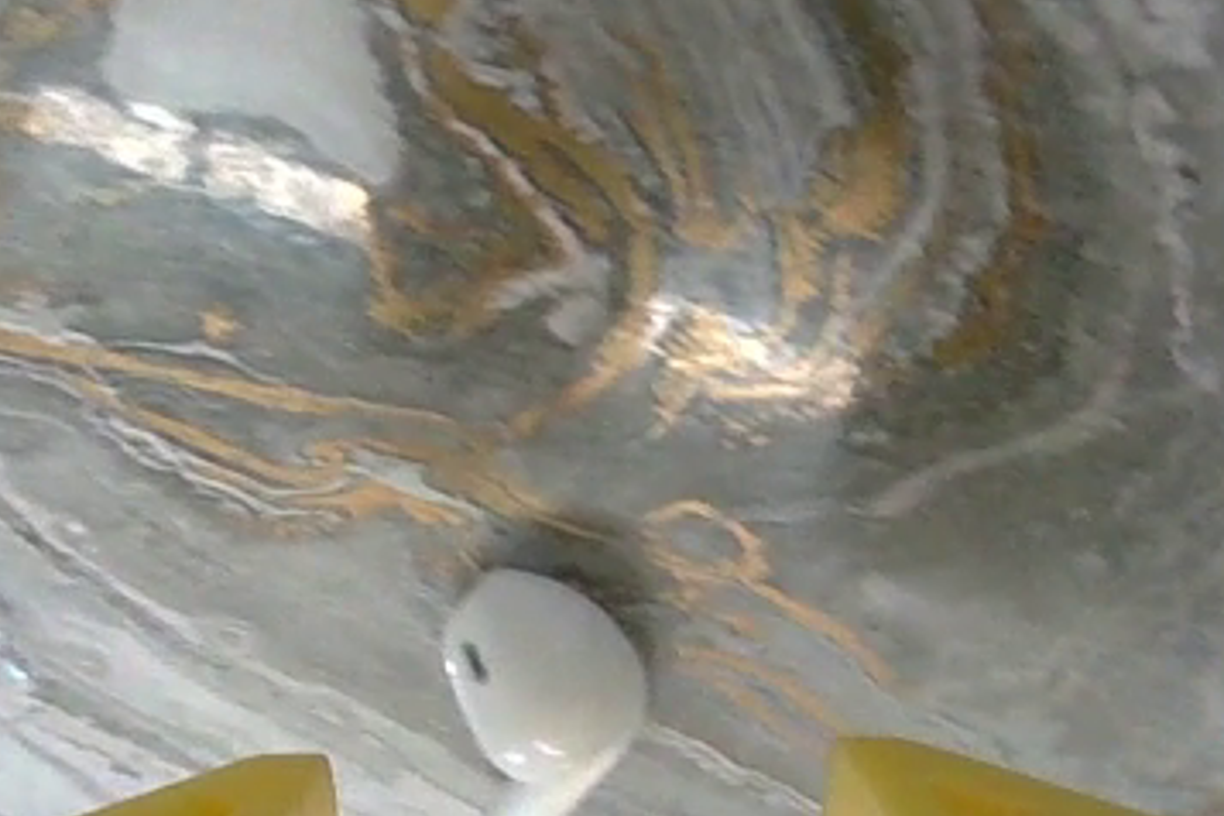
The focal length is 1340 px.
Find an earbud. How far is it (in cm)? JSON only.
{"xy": [543, 670], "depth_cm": 10.7}
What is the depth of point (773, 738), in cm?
11.5
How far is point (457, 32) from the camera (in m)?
0.09
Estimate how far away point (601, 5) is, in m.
0.08
